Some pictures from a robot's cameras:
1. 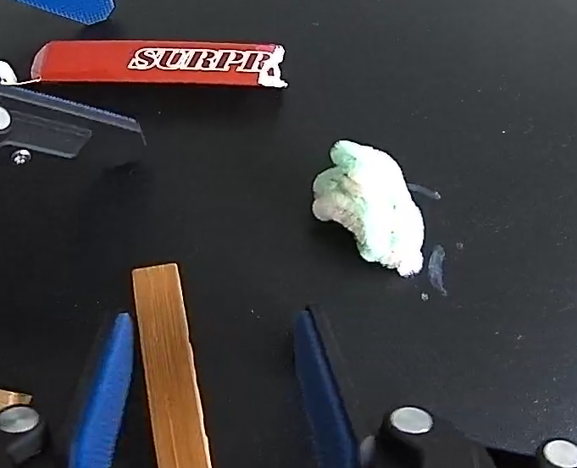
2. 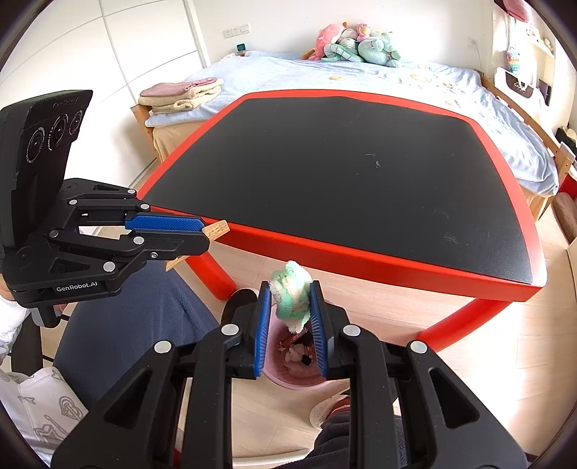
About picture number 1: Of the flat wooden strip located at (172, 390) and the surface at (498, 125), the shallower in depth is the flat wooden strip located at (172, 390).
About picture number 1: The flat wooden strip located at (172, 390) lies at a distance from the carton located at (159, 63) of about 10 cm.
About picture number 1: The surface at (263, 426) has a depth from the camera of 12 cm.
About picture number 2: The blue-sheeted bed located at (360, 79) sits 77 cm from the camera.
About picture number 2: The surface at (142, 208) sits 14 cm from the camera.
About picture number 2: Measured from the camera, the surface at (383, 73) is 85 cm away.
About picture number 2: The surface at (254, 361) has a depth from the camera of 7 cm.
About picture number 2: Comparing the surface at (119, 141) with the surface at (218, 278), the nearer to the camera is the surface at (218, 278).
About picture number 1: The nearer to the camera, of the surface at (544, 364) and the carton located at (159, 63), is the surface at (544, 364).
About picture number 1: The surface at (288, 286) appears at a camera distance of 14 cm.
